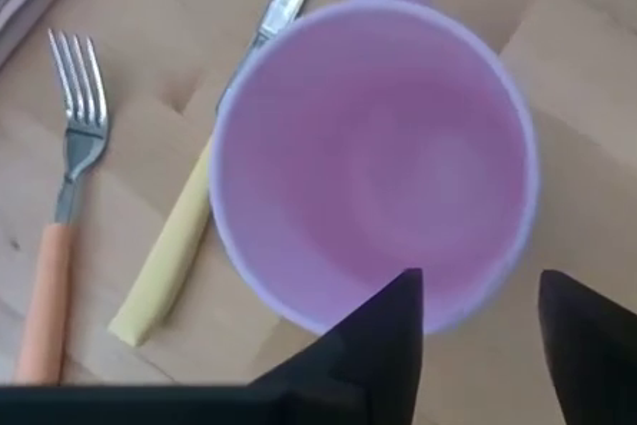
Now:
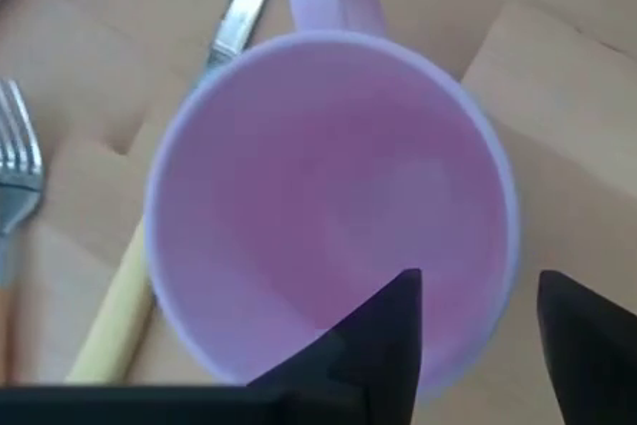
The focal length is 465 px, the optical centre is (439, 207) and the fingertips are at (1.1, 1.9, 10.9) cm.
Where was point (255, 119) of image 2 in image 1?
[306, 83]
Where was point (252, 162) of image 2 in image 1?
[301, 121]
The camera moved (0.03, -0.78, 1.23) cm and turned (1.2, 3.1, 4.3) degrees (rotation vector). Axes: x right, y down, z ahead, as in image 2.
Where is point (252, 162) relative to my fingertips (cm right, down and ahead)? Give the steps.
In image 1: (301, 121)
Lens distortion: small
With the camera's turn undone = (301, 121) rotated by (-1.2, -3.1, -4.3) degrees = (268, 141)
Parallax in y = 141 - 162 = -21 px
Pixels from centre = 141 - 207 = -66 px
Depth = (focal length * move down - pixels from centre * move ahead) / parallax = (465 * (-0.78) - (-66) * 1.23) / (-21) = (-362.7 - (-81.18)) / (-21) = -281.52 / (-21) = 13.4 cm
Right of the camera = (x - centre x) * depth / focal length = (252 - 439) * 13.4 / 465 = -5.4 cm
Down from the camera = (y - centre y) * depth / focal length = (162 - 207) * 13.4 / 465 = -1.3 cm
From the fingertips = (right, down, depth) - fingertips = (-5.4, -1.3, 13.4) - (1.1, 1.9, 10.9) = (-6.5, -3.2, 2.5) cm
Would the fingertips close on that exact spot? no
